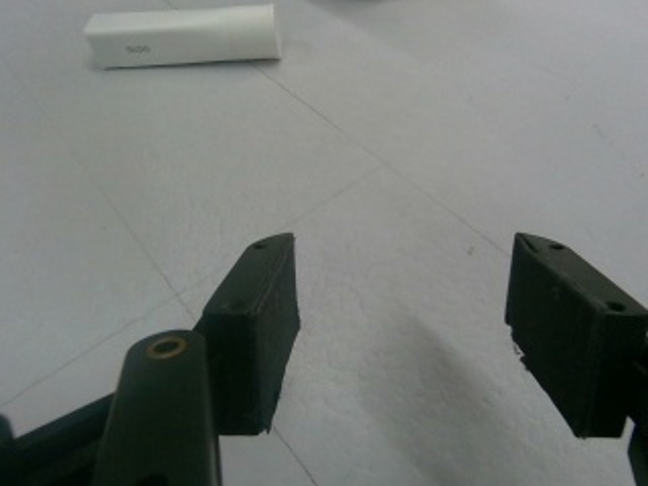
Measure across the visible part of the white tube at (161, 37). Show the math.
Physical span ≈ 8.8 cm
Edges: (88, 42), (276, 31)
Span in pixels = √((276 − 88)² + (42 − 31)²) = 188 px
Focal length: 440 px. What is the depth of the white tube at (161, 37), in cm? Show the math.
Depth = focal length × physical span ÷ span in pixels = 440 × 8.8 ÷ 188 = 20.6 cm
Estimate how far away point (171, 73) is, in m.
0.21
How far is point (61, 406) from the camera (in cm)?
12.0
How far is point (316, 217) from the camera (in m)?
0.16
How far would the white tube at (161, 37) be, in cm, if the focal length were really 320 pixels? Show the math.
Depth = focal length × physical span ÷ span in pixels = 320 × 8.8 ÷ 188 = 15.0 cm
